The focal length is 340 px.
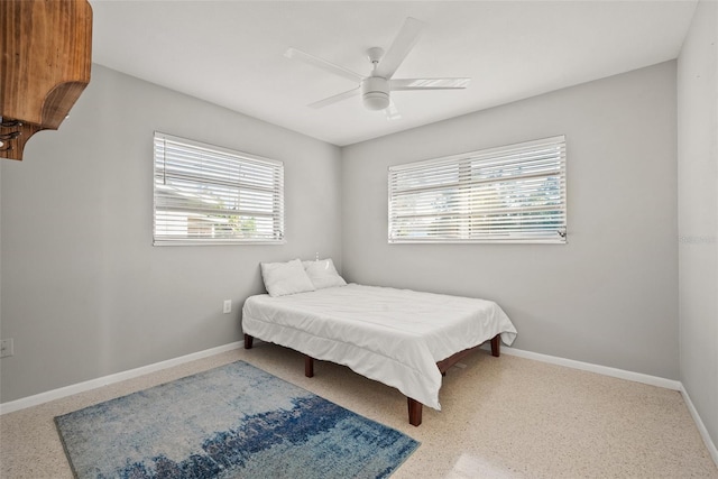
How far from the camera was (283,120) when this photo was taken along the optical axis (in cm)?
385

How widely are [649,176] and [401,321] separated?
7.49 ft

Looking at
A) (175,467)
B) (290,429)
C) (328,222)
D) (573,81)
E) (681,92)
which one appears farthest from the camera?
(328,222)

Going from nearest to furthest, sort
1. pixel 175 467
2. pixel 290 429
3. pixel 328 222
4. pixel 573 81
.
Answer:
1. pixel 175 467
2. pixel 290 429
3. pixel 573 81
4. pixel 328 222

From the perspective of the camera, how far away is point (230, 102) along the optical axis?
3371 mm

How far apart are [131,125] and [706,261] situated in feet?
13.6

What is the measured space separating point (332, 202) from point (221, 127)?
1.77m

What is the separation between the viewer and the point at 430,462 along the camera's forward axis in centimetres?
174

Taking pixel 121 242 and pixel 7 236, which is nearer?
pixel 7 236

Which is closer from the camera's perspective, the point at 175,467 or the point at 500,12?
the point at 175,467

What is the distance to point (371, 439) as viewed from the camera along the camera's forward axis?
193 centimetres

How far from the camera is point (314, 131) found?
424 cm

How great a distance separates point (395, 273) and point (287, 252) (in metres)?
1.37

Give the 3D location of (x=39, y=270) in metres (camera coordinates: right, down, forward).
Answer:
(-2.26, 0.22, 2.38)

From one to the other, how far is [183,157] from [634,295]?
4123 millimetres

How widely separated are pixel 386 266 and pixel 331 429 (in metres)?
2.51

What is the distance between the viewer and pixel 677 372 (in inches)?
101

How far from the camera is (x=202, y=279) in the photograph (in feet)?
10.9

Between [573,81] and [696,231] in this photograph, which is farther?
[573,81]

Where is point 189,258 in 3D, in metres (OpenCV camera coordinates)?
(-1.63, 0.18, 3.22)

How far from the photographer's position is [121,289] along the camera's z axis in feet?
9.11

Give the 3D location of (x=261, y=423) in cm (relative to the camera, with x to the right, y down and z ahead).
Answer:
(-61, 116, 212)

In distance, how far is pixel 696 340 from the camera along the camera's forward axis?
210cm
